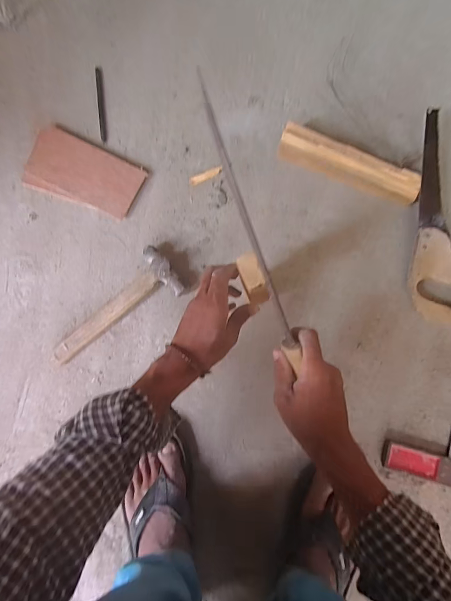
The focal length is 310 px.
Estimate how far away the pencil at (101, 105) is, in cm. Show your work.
Edges: (98, 66), (104, 143)
Actual size across the line of sight ≈ 13.8 cm
Size in the image = √((104 - 98)² + (143 - 66)²) = 77 px
Depth = focal length × actual size / size in the image = 310 × 13.8 / 77 = 55.6 cm
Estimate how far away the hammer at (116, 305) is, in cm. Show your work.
Edges: (161, 252), (60, 364)
Actual size across the line of sight ≈ 24.7 cm
Size in the image = √((161 - 60)² + (364 - 252)²) = 151 px
Depth = focal length × actual size / size in the image = 310 × 24.7 / 151 = 50.7 cm
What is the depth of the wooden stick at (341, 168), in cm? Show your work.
Edges: (280, 138), (419, 193)
Actual size across the line of sight ≈ 23.9 cm
Size in the image = √((419 - 280)² + (193 - 138)²) = 149 px
Depth = focal length × actual size / size in the image = 310 × 23.9 / 149 = 49.7 cm
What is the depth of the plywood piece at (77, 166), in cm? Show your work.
Edges: (32, 148), (134, 199)
Actual size across the line of sight ≈ 19.9 cm
Size in the image = √((134 - 32)² + (199 - 148)²) = 114 px
Depth = focal length × actual size / size in the image = 310 × 19.9 / 114 = 54.1 cm
